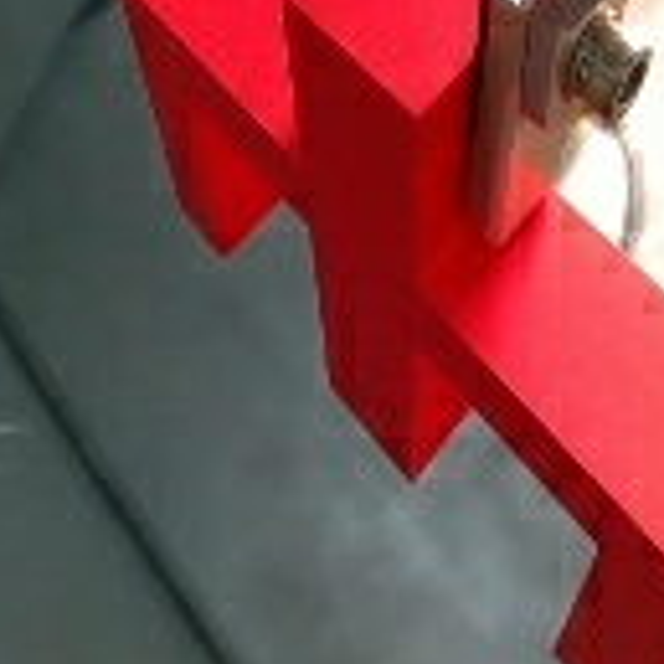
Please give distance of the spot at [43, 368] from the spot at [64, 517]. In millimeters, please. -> around 94 mm
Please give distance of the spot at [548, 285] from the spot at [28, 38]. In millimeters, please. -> around 552 mm
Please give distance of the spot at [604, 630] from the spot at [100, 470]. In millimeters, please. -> around 396 mm
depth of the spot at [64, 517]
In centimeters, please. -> around 46.0 cm
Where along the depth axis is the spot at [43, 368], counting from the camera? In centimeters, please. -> around 52.3 cm
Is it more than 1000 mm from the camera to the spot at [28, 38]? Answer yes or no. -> no
